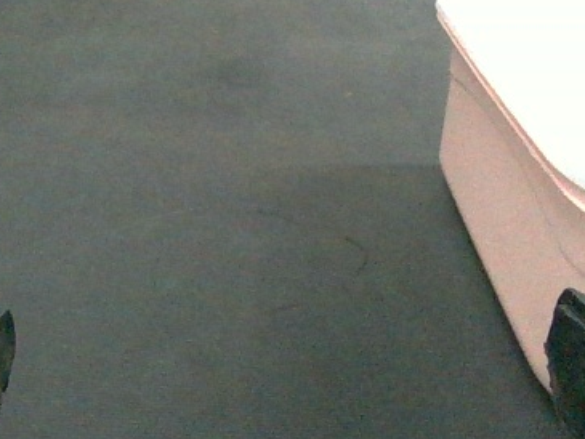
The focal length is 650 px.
**Question:** From this vantage point, how far off is point (100, 130)? A rough figure will do.
**Answer:** 24 inches

**Question:** From the camera's point of view, is point (528, 414) more than 6 inches away? Answer yes or no.
**Answer:** Yes

**Question:** What distance is point (303, 303) from the camera at? A rough figure will do.
**Answer:** 17 inches

**Question:** Quick one: point (88, 205) or point (246, 377), which is farther out from the camera?
**Answer:** Point (88, 205)

